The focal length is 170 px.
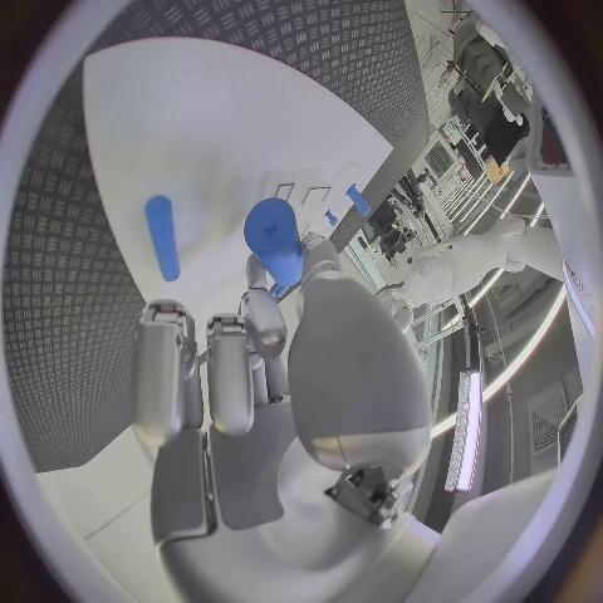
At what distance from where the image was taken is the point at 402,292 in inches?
12.51

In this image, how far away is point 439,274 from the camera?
0.27m
